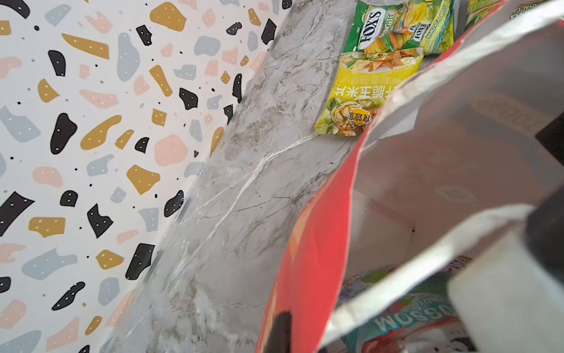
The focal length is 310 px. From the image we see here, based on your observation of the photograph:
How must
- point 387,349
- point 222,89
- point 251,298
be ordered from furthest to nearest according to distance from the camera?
1. point 222,89
2. point 251,298
3. point 387,349

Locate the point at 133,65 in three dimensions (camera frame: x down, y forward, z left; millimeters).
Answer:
(-160, 485, 226)

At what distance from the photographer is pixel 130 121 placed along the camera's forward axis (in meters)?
0.496

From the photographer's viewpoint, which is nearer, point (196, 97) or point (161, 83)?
point (161, 83)

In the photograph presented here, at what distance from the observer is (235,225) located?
481mm

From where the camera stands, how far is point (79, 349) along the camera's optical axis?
494mm

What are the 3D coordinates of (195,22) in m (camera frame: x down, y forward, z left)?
(-0.255, 0.550, 0.153)

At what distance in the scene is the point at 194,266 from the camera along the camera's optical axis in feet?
1.587

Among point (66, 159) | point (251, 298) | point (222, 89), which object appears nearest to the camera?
point (251, 298)

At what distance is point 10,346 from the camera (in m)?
0.428

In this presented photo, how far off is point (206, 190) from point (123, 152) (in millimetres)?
139

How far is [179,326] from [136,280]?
0.142 meters

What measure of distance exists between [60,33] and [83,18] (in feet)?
0.115

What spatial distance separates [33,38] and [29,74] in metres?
0.041

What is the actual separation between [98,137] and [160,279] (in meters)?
0.219

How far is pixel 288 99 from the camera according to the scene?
0.555m

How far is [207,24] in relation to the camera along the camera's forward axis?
0.569m

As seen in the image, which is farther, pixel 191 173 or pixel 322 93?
pixel 191 173

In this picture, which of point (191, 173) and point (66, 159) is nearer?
point (66, 159)

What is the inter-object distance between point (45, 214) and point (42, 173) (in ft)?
0.163

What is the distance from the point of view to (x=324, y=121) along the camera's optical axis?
450 mm

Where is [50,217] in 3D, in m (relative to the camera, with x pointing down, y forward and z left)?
(0.048, 0.437, 0.305)

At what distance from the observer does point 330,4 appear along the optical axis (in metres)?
0.627
